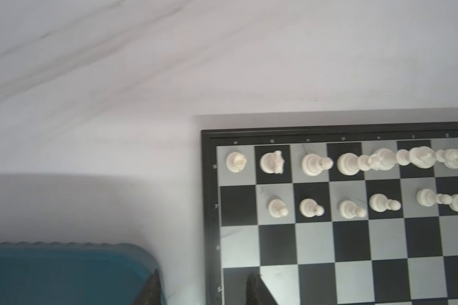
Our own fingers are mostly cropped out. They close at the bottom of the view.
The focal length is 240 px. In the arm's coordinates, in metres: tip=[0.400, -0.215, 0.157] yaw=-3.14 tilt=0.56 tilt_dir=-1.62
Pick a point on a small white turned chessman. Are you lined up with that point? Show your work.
Small white turned chessman: pixel (315, 163)
Where the gripper would land: (197, 222)
Offset right in the image ≈ 0.103 m
Offset up in the image ≈ 0.054 m
Image right, in the arm's axes = (cos(yaw), sin(yaw)) = (cos(-3.14), sin(-3.14)) = (-1.000, -0.002)
Image up, in the arm's axes = (-sin(yaw), cos(yaw)) = (0.002, -1.000)
Move = offset right * image right + offset up * image up = 0.103 * (-1.000, -0.002) + 0.054 * (0.002, -1.000) = (-0.103, -0.054) m
Goal = tip + move = (0.400, -0.215) + (-0.103, -0.054) = (0.297, -0.269) m
Length of the move = sqrt((-0.103)^2 + (-0.054)^2) = 0.116 m
Lined up (within 0.02 m)? 0.116 >= 0.02, so no
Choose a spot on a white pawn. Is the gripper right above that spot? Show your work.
White pawn: pixel (380, 204)
Where the gripper would land: (197, 222)
Offset right in the image ≈ 0.170 m
Offset up in the image ≈ 0.019 m
Image right, in the arm's axes = (cos(yaw), sin(yaw)) = (cos(-3.14), sin(-3.14)) = (-1.000, -0.002)
Image up, in the arm's axes = (-sin(yaw), cos(yaw)) = (0.002, -1.000)
Move = offset right * image right + offset up * image up = 0.170 * (-1.000, -0.002) + 0.019 * (0.002, -1.000) = (-0.170, -0.019) m
Goal = tip + move = (0.400, -0.215) + (-0.170, -0.019) = (0.230, -0.234) m
Length of the move = sqrt((-0.170)^2 + (-0.019)^2) = 0.171 m
Lined up (within 0.02 m)? 0.171 >= 0.02, so no
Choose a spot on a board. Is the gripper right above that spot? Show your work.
Board: pixel (406, 288)
Where the gripper would land: (197, 222)
Offset right in the image ≈ 0.198 m
Offset up in the image ≈ -0.055 m
Image right, in the arm's axes = (cos(yaw), sin(yaw)) = (cos(-3.14), sin(-3.14)) = (-1.000, -0.002)
Image up, in the arm's axes = (-sin(yaw), cos(yaw)) = (0.002, -1.000)
Move = offset right * image right + offset up * image up = 0.198 * (-1.000, -0.002) + (-0.055) * (0.002, -1.000) = (-0.198, 0.055) m
Goal = tip + move = (0.400, -0.215) + (-0.198, 0.055) = (0.202, -0.160) m
Length of the move = sqrt((-0.198)^2 + 0.055^2) = 0.205 m
Lined up (within 0.02 m)? 0.205 >= 0.02, so no
